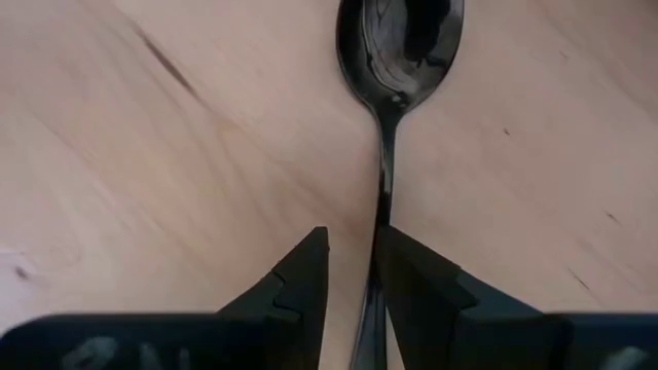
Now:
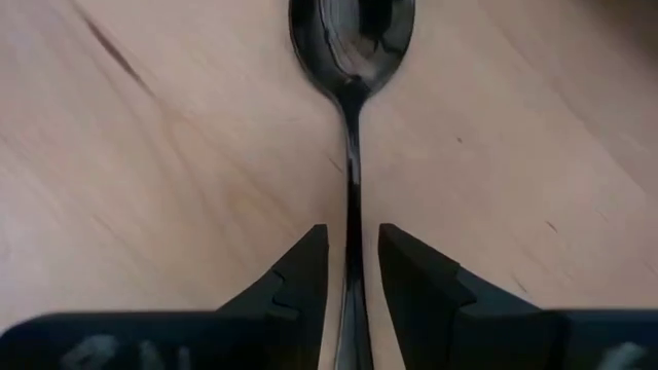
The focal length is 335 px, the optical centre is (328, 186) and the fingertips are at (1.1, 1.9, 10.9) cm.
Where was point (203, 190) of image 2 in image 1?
[253, 193]
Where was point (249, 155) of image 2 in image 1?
[297, 161]
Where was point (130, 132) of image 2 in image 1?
[180, 138]
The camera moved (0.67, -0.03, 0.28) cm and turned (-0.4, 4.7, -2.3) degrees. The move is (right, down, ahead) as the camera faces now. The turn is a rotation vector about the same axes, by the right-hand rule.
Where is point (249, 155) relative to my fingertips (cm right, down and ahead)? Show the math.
Same point in image 1: (297, 161)
Lens distortion: small
Without the rotation = (297, 161) rotated by (0.4, -4.7, 2.3) degrees = (270, 157)
Shift in x = 270 - 249 = 21 px
Pixels from centre = 270 - 328 = -58 px
Depth = (focal length * move right - pixels from centre * move ahead) / shift = (335 * 0.67 - (-58) * 0.28) / 21 = (224.45 - (-16.24)) / 21 = 240.69 / 21 = 11.5 cm
Right of the camera = (x - centre x) * depth / focal length = (249 - 328) * 11.5 / 335 = -2.7 cm
Down from the camera = (y - centre y) * depth / focal length = (155 - 186) * 11.5 / 335 = -1.1 cm
Offset = (right, down, depth) - fingertips = (-2.7, -1.1, 11.5) - (1.1, 1.9, 10.9) = (-3.8, -3.0, 0.6) cm
Between the fingers? no
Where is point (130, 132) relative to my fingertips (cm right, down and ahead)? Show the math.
Same point in image 1: (180, 138)
Lens distortion: small, but there's too little parallax to triangulate reliably
Depth by eye: about 11.0 cm
Right of the camera = (x - centre x) * depth / focal length = (130 - 328) * 11.0 / 335 = -6.5 cm
Down from the camera = (y - centre y) * depth / focal length = (132 - 186) * 11.0 / 335 = -1.8 cm
Offset = (right, down, depth) - fingertips = (-6.5, -1.8, 11.0) - (1.1, 1.9, 10.9) = (-7.6, -3.7, 0.1) cm
Between the fingers? no
